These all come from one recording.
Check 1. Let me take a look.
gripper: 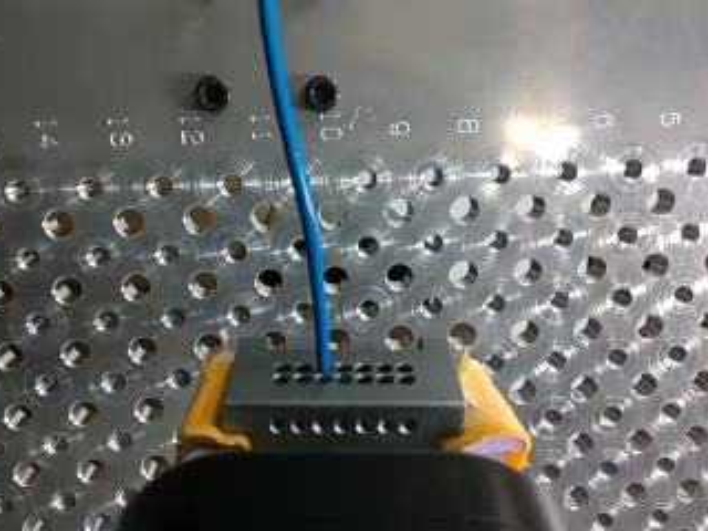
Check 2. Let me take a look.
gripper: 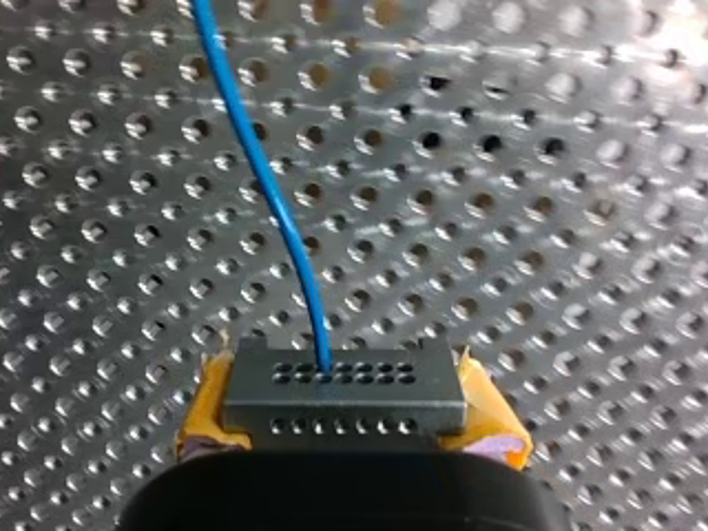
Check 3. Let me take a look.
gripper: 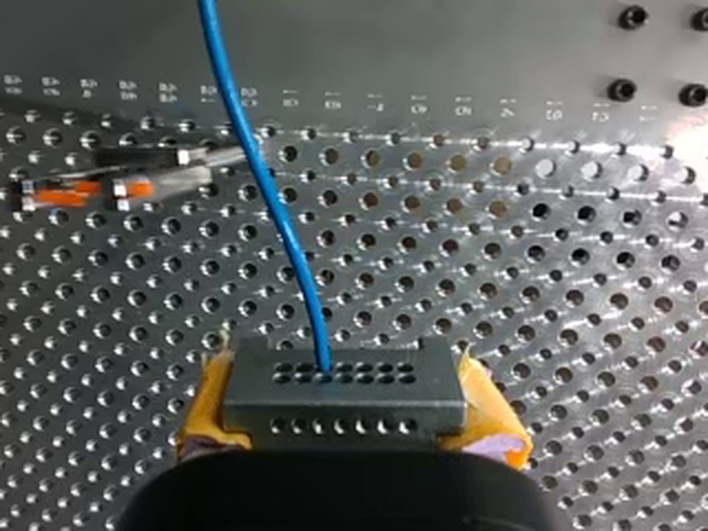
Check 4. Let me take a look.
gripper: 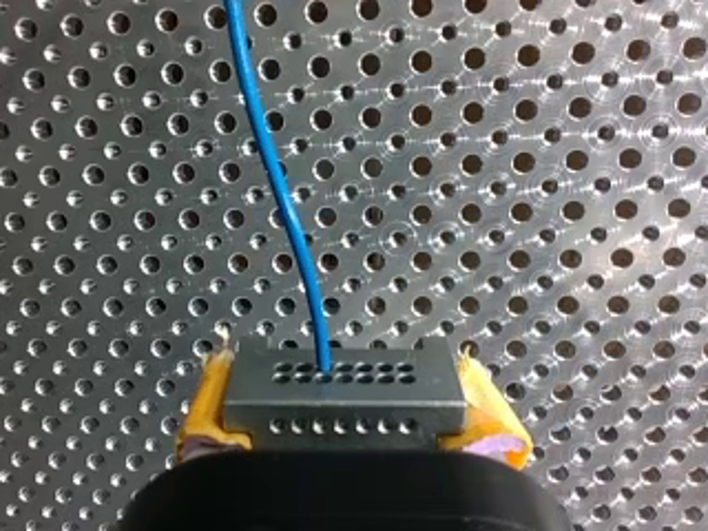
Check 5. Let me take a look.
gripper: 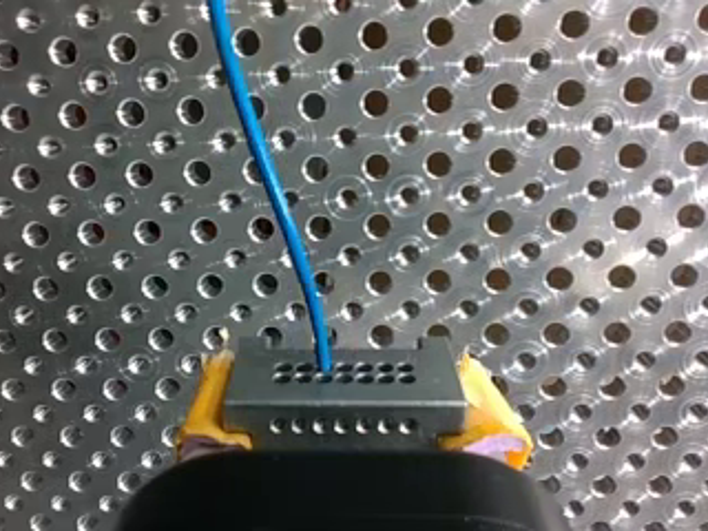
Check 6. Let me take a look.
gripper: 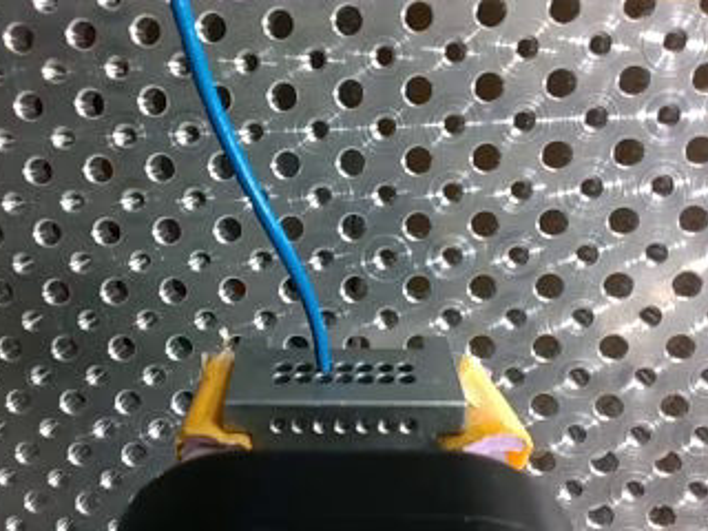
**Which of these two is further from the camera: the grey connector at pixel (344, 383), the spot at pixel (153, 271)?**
Between the grey connector at pixel (344, 383) and the spot at pixel (153, 271), the object deeper in the scene is the spot at pixel (153, 271).

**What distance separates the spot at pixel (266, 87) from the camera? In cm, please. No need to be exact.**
From where the picture was taken, the spot at pixel (266, 87) is about 20 centimeters away.

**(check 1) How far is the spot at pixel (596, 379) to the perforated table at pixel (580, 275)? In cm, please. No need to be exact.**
Between the spot at pixel (596, 379) and the perforated table at pixel (580, 275), the distance is 4 centimeters.

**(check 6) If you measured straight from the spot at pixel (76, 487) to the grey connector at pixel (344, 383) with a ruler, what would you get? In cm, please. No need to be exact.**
Measured point to point, the spot at pixel (76, 487) and the grey connector at pixel (344, 383) are 17 centimeters apart.

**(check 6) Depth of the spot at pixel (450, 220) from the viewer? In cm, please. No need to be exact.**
The spot at pixel (450, 220) lies at roughly 21 centimeters from the camera.

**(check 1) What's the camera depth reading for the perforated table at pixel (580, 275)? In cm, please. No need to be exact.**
The photo places the perforated table at pixel (580, 275) at a depth of 21 centimeters.

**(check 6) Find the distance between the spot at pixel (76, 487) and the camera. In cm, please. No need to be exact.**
The spot at pixel (76, 487) appears at a camera distance of 24 centimeters.

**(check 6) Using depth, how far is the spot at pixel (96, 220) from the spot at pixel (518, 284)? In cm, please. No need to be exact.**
The distance separating the spot at pixel (96, 220) and the spot at pixel (518, 284) is roughly 14 centimeters.

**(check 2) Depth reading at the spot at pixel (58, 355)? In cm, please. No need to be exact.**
The distance from the camera to the spot at pixel (58, 355) is 27 centimeters.

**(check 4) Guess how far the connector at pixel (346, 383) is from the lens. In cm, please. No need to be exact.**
The distance from the camera to the connector at pixel (346, 383) is 12 centimeters.

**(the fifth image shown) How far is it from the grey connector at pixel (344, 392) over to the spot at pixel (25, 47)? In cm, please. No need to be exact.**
The Euclidean distance from the grey connector at pixel (344, 392) to the spot at pixel (25, 47) measures 17 centimeters.

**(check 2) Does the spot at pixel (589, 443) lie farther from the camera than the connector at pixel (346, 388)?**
Yes.

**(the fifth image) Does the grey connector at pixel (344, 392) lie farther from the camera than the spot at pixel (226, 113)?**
No.

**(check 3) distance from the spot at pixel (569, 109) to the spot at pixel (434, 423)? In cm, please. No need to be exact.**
The distance separating the spot at pixel (569, 109) and the spot at pixel (434, 423) is roughly 23 centimeters.

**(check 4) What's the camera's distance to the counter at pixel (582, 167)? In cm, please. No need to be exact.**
Seen from the camera, the counter at pixel (582, 167) lies at a depth of 27 centimeters.

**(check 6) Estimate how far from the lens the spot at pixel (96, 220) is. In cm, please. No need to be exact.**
The depth of the spot at pixel (96, 220) is 21 centimeters.

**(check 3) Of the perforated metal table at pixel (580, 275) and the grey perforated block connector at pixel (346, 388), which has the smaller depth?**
For the perforated metal table at pixel (580, 275) versus the grey perforated block connector at pixel (346, 388), closer to the camera is the grey perforated block connector.

